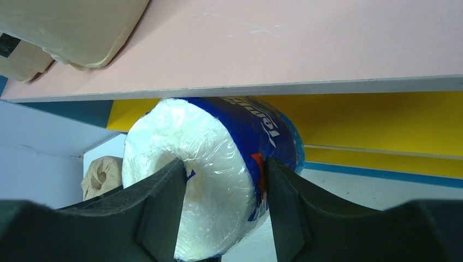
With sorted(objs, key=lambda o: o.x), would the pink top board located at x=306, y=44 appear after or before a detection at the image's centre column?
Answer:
after
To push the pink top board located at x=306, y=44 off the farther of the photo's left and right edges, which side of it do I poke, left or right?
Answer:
right
